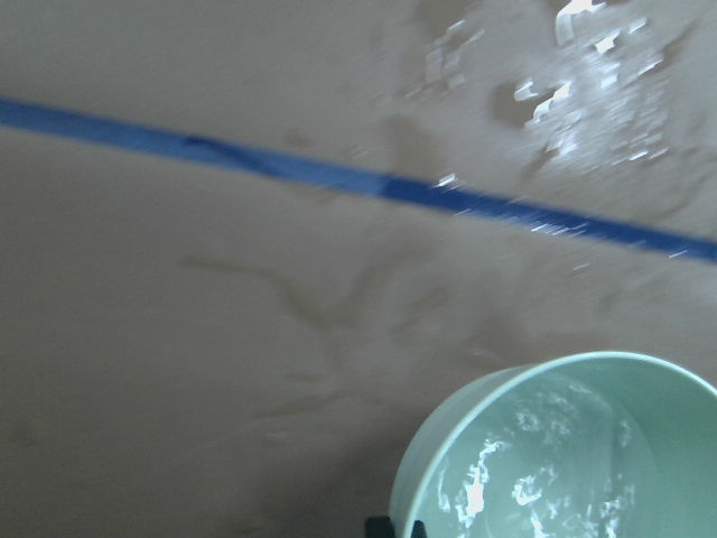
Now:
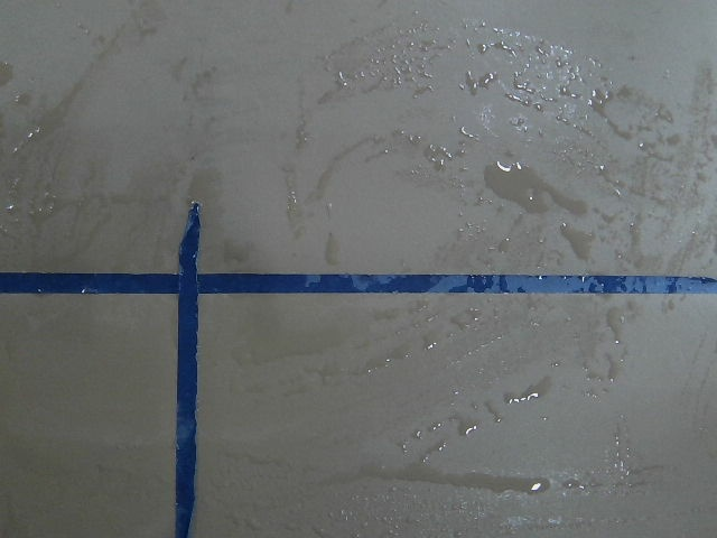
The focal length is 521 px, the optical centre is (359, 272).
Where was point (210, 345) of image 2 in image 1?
out of view
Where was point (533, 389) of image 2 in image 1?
out of view
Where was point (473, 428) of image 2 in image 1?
out of view
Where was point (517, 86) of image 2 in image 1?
out of view
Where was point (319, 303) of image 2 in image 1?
out of view
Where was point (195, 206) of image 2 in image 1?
out of view
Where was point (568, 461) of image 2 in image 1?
out of view
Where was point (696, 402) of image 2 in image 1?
out of view
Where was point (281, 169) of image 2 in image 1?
out of view
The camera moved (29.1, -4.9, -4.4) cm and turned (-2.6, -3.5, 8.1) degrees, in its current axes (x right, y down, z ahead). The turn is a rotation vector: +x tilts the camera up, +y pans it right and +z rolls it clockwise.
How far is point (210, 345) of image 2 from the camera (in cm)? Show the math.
In image 1: out of view, so can't triangulate
Depth ≈ 26.6 cm
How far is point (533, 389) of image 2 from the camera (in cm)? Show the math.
In image 1: out of view, so can't triangulate
Depth ≈ 28.9 cm
